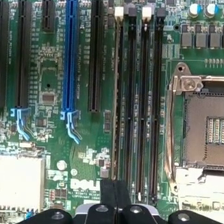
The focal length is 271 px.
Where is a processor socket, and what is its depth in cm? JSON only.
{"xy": [218, 127], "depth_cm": 20.7}
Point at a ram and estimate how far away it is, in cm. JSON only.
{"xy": [118, 96], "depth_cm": 21.6}
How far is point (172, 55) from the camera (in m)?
0.21
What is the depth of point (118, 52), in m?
0.20
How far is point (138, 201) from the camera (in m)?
0.21
